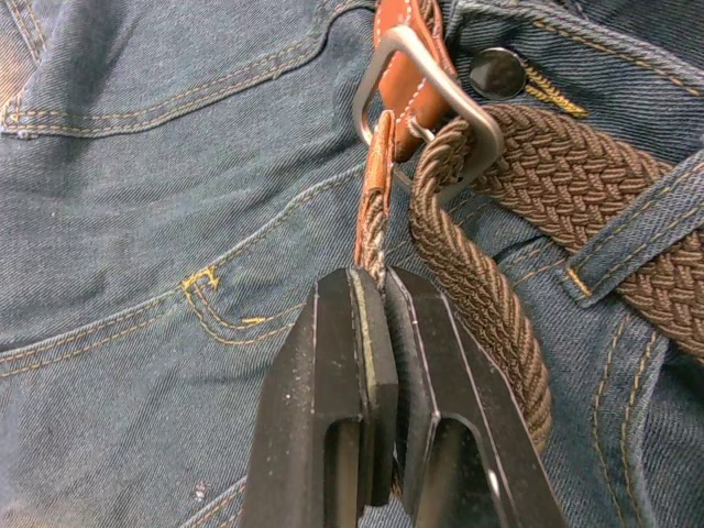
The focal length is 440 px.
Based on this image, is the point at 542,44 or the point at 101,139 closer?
the point at 542,44

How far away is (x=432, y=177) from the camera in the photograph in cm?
9.5

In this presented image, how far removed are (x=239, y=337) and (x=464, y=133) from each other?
0.271 ft

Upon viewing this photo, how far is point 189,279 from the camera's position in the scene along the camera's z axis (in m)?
0.132

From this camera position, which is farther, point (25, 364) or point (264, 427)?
point (25, 364)

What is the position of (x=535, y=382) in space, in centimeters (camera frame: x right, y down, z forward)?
(3.7, 2.4, 8.8)

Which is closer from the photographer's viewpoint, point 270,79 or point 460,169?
point 460,169

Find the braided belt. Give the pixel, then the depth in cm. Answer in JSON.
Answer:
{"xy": [551, 175], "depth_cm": 9.8}

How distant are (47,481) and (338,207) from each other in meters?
0.117

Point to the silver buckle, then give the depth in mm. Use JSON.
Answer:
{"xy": [425, 94], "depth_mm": 93}

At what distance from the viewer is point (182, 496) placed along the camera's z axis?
127 millimetres

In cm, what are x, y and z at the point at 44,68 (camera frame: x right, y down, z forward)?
(-10.3, -6.5, 14.4)

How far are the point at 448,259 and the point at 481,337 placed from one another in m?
0.019

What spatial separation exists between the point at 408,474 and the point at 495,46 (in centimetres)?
9.5

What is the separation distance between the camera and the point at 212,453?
0.127 meters

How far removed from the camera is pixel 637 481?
0.313 feet

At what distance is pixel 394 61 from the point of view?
3.84 inches

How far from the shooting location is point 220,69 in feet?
0.483

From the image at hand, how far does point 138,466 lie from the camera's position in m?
0.129
